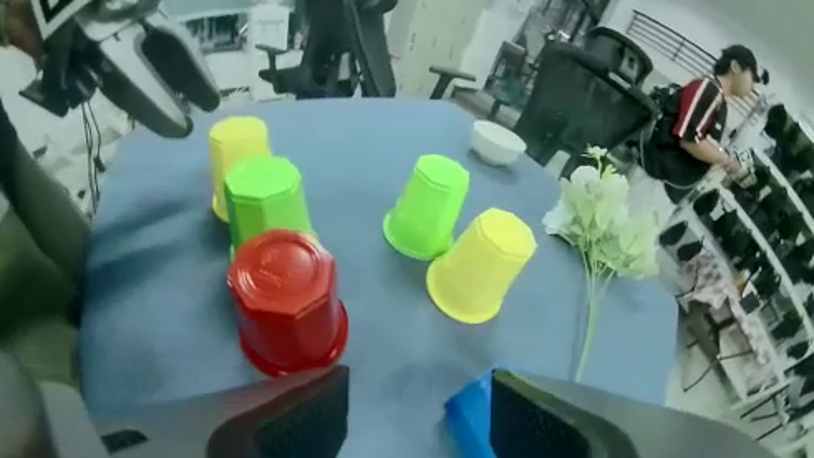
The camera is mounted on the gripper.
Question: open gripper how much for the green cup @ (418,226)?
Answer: 50 millimetres

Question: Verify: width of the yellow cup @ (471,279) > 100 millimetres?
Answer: no

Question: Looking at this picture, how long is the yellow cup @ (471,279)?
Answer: 93 millimetres

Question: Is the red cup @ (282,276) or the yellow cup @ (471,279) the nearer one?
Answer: the red cup

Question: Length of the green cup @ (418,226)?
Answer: 94 millimetres

